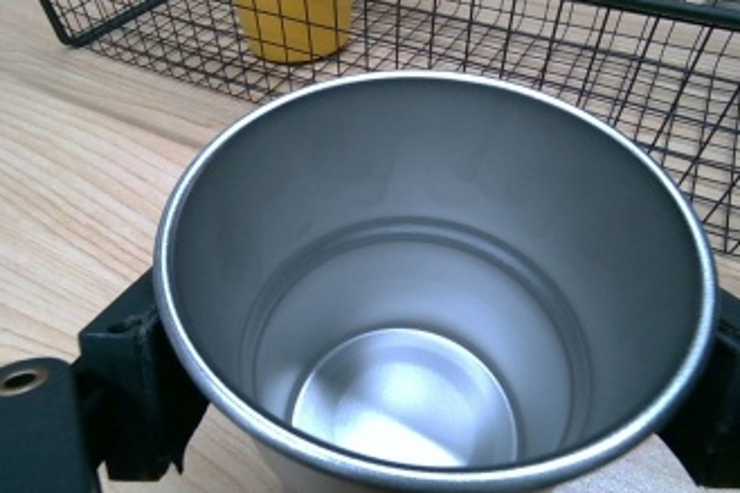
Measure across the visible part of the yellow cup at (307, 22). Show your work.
Actual size ≈ 5.6 cm
Opposite edges: (241, 22), (349, 22)
Apparent size = 349 − 241 = 108 px
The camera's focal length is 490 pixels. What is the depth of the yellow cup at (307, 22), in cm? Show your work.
Depth = focal length × actual size ÷ apparent size = 490 × 5.6 ÷ 108 = 25.4 cm
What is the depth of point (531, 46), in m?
0.273
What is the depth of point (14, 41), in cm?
29.5
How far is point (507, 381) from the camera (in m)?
0.110
